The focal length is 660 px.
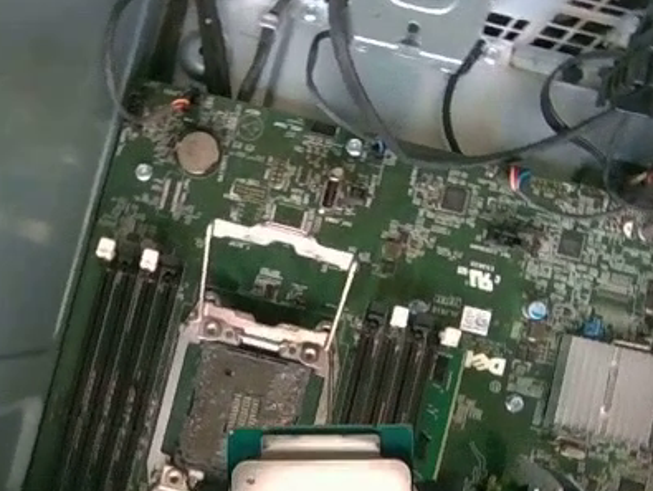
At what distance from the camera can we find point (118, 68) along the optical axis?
0.292m

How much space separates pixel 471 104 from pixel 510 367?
129mm

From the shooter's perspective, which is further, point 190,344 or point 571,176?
point 571,176

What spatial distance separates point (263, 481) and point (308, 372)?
0.148 meters

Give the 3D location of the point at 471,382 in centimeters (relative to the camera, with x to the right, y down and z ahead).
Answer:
(6.7, 6.4, 30.8)

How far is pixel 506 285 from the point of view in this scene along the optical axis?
312 millimetres

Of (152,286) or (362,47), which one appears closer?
(362,47)

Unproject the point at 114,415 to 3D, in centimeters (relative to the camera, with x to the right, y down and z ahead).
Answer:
(-9.7, 7.8, 29.6)

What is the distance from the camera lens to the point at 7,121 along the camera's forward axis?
20.7cm

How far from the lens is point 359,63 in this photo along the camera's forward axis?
0.332 metres

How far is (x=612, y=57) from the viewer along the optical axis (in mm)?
312

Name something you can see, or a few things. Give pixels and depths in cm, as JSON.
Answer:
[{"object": "green board", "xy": [505, 247], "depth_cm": 31.3}, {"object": "cpu cover", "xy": [285, 238], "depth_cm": 30.9}]

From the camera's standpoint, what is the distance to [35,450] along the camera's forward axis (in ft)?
0.973

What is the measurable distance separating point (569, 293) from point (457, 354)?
70mm

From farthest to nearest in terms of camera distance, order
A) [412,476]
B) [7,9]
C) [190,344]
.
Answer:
1. [190,344]
2. [7,9]
3. [412,476]

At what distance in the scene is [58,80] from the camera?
9.36 inches

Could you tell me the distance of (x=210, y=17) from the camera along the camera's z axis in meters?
0.322

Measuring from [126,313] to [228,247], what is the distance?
0.187 ft
